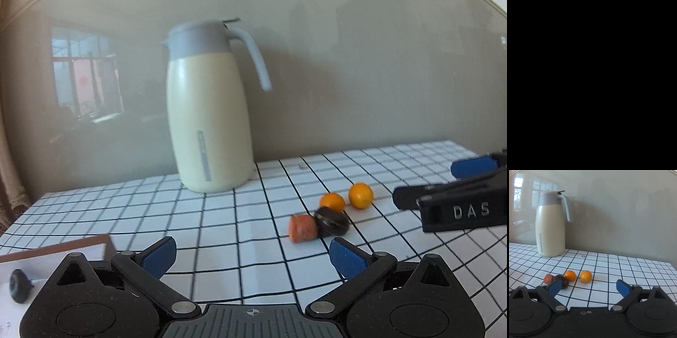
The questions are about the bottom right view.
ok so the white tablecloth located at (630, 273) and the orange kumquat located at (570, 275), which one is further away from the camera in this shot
white tablecloth
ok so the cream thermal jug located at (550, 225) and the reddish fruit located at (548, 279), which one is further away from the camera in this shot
cream thermal jug
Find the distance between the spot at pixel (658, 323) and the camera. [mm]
34
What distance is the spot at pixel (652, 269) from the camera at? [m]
0.364
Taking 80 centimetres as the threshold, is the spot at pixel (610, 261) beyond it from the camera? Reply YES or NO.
NO
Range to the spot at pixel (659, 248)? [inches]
16.9
